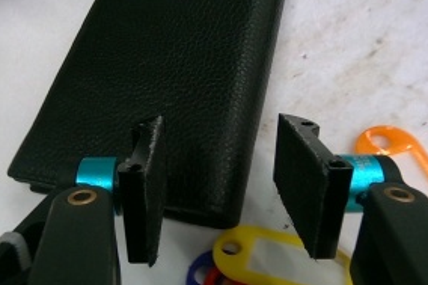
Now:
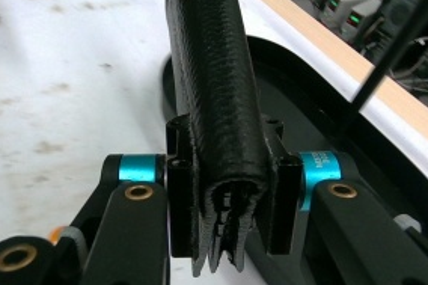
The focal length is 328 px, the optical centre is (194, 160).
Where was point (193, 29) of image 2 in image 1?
moved
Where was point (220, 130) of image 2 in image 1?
moved
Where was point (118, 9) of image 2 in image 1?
out of view
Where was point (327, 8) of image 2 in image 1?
out of view
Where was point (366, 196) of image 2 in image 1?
on the gripper
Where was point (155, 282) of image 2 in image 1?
on the gripper
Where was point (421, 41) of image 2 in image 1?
out of view
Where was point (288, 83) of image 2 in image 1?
out of view
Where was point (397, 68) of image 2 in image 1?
out of view
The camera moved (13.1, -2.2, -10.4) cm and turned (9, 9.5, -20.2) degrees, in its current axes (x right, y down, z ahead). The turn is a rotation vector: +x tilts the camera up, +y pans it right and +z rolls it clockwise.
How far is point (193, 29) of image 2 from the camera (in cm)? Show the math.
Match in image 1: it moved, so can't triangulate
Depth by eye ≈ 12.5 cm
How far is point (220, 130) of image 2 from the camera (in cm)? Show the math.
Match in image 1: it moved, so can't triangulate
Depth by eye ≈ 9.9 cm
